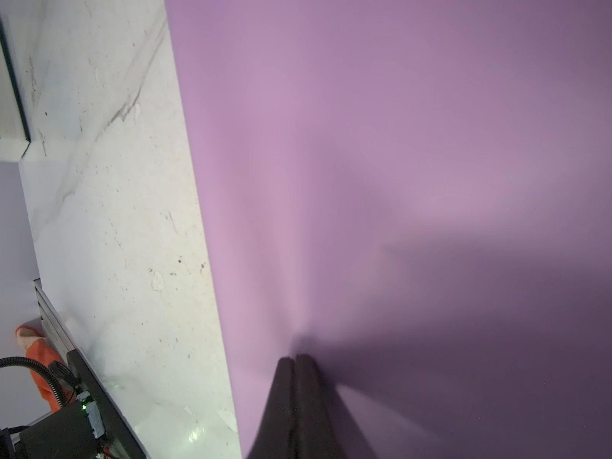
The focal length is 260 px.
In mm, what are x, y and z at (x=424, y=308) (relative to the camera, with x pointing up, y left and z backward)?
(-19, -30, -69)

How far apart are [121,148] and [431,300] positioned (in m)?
0.181

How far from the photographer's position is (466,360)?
0.216ft

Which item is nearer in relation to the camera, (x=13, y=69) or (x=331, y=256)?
(x=331, y=256)

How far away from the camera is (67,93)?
0.620 feet

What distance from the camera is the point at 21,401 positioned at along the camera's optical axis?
453mm

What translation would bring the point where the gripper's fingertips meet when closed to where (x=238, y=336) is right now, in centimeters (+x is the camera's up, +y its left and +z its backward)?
(0.3, 2.4, -2.0)

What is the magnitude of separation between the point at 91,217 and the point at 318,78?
0.232m

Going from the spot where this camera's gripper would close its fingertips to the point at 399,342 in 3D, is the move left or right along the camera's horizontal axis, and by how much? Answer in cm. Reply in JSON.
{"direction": "right", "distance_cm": 3.2}

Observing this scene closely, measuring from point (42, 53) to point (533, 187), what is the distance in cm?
34.1

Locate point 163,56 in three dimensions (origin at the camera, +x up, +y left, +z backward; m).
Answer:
(0.074, 0.065, -0.112)

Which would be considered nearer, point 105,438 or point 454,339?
point 454,339

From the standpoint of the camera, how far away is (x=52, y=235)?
29.9cm

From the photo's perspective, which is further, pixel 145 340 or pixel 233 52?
pixel 145 340

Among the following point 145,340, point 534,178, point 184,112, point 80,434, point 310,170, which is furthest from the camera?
point 80,434

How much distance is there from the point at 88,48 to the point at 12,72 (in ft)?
0.784

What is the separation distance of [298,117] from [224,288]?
0.253 ft

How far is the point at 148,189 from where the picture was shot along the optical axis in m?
0.142

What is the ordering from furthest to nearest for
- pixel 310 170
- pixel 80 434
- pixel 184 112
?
pixel 80 434
pixel 184 112
pixel 310 170

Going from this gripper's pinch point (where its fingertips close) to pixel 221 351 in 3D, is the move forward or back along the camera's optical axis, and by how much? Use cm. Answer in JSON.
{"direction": "forward", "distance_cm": 3.4}

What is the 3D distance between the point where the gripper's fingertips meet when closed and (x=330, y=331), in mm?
24

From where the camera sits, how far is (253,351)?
4.38 inches

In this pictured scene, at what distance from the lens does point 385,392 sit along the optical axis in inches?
3.13

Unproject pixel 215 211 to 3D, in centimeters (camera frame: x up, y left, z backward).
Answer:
(0.7, 3.9, -10.8)

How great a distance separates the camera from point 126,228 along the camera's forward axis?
0.557ft

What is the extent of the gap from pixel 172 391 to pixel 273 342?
4.81 inches

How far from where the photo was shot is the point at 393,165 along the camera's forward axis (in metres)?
0.064
